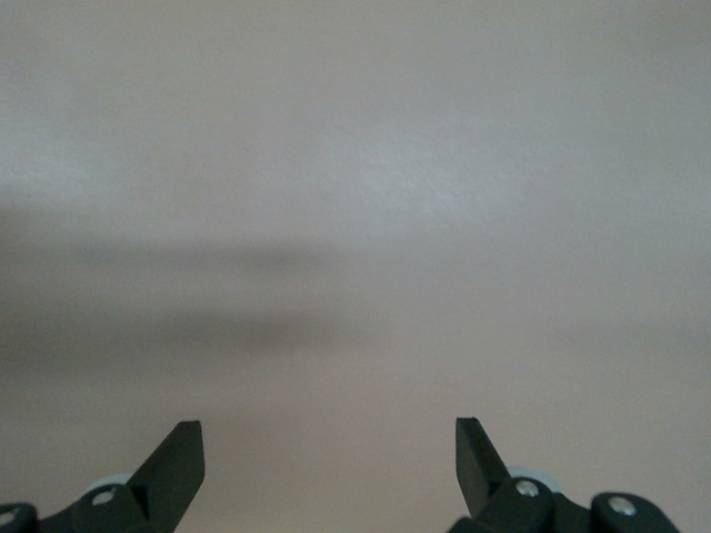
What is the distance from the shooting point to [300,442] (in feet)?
1.71

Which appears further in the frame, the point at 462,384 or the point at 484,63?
the point at 462,384

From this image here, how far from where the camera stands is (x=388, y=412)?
52.0cm

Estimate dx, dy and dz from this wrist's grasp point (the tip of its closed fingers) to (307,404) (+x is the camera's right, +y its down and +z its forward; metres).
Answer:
(-0.051, 0.104, 0.352)

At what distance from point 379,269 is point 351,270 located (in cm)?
3.2

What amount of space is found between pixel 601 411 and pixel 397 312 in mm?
286

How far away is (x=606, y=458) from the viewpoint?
53.7 cm

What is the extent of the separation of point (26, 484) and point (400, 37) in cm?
67.8

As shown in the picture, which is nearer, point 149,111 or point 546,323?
point 149,111

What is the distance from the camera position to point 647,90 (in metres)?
0.48

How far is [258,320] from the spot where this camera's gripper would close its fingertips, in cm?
35.2

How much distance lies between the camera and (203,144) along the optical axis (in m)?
0.47

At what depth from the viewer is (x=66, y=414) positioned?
50.4 centimetres

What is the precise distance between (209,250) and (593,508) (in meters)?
0.46

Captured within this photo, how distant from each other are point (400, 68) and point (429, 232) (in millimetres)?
183

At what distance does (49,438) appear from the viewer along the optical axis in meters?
0.51

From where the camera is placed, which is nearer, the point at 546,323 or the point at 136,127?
the point at 136,127

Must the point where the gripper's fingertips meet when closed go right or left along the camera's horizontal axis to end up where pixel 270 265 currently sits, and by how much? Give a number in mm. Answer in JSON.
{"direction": "left", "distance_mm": 89}

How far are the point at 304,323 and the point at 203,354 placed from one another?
4.90 inches

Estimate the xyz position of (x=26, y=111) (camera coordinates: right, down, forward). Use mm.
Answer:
(-358, -169, 459)

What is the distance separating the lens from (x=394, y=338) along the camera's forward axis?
0.51 metres

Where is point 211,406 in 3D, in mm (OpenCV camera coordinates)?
(-175, 166, 512)

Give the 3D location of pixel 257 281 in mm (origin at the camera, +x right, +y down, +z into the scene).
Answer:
(-116, 15, 494)

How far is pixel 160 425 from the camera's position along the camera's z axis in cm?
51.1

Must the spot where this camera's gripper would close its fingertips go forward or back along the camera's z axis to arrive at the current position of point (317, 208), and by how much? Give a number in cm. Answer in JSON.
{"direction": "forward", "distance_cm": 32.1}
